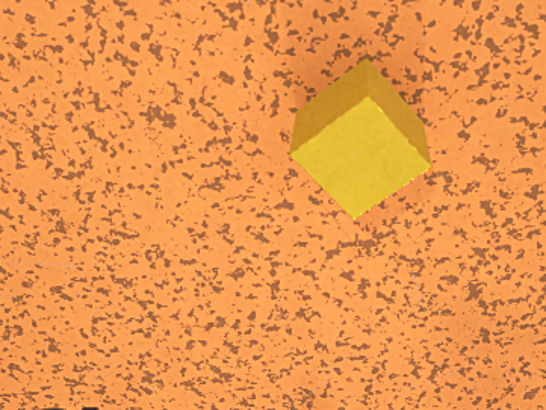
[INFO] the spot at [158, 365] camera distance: 31.7 centimeters
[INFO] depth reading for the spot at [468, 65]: 22.5 centimeters
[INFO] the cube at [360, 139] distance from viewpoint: 20.9 centimeters
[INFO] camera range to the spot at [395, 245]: 26.9 centimeters
